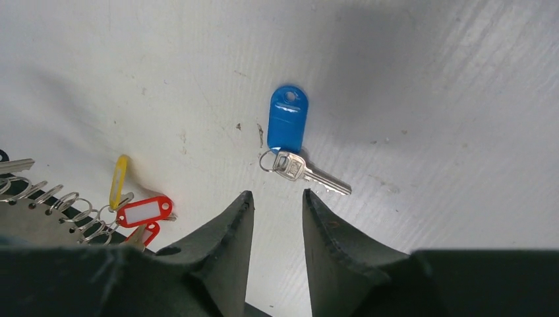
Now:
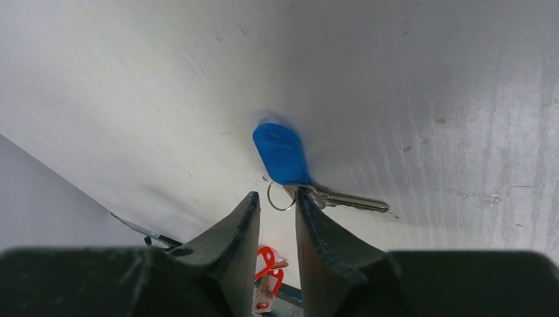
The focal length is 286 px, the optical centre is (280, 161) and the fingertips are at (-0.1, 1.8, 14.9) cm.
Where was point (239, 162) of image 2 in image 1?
[228, 102]
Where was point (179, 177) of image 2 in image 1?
[122, 88]
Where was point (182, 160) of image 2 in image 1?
[152, 74]
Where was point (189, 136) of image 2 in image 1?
[193, 57]
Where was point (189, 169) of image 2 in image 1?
[149, 86]
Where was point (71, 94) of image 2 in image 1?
out of view
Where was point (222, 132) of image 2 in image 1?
[237, 71]
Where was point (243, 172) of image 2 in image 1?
[220, 113]
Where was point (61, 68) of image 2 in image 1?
out of view
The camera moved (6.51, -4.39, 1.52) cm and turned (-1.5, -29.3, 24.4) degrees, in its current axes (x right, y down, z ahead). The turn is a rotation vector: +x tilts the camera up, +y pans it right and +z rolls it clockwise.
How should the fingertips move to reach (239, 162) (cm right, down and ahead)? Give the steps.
Same point in image 1: (228, 102)
Lens distortion: small
Corrected for the turn = (228, 102) rotated by (1.5, 29.3, -24.4) degrees = (351, 89)
Disparity in x = 351 - 239 = 112 px
Pixels from centre = 351 - 280 = 71 px
Depth = (focal length × move right - pixels from centre × move ahead) / disparity = (286 × 6.51 - 71 × 1.52) / 112 = (1861.86 - 107.92) / 112 = 1753.94 / 112 = 15.7 cm
Right of the camera = (x - centre x) × depth / focal length = (239 - 280) × 15.7 / 286 = -2.3 cm
Down from the camera = (y - centre y) × depth / focal length = (162 - 161) × 15.7 / 286 = 0.1 cm
From the fingertips = (right, down, depth) - fingertips = (-2.3, 0.1, 15.7) - (-0.1, 1.8, 14.9) = (-2.2, -1.7, 0.8) cm
If I closed now, would that point be between the fingertips? no
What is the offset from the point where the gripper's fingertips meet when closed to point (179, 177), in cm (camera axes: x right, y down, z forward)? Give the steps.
Same point in image 1: (122, 88)
Lens distortion: small
Corrected for the turn = (122, 88) rotated by (1.5, 29.3, -24.4) degrees = (263, 125)
Disparity in x = 263 - 179 = 84 px
Pixels from centre = 263 - 280 = -17 px
Depth = (focal length × move right - pixels from centre × move ahead) / disparity = (286 × 6.51 - (-17) × 1.52) / 84 = (1861.86 - (-25.84)) / 84 = 1887.7 / 84 = 22.5 cm
Right of the camera = (x - centre x) × depth / focal length = (179 - 280) × 22.5 / 286 = -7.9 cm
Down from the camera = (y - centre y) × depth / focal length = (177 - 161) × 22.5 / 286 = 1.3 cm
From the fingertips = (right, down, depth) - fingertips = (-7.9, 1.3, 22.5) - (-0.1, 1.8, 14.9) = (-7.8, -0.5, 7.6) cm
If I closed now, would that point be between the fingertips? no
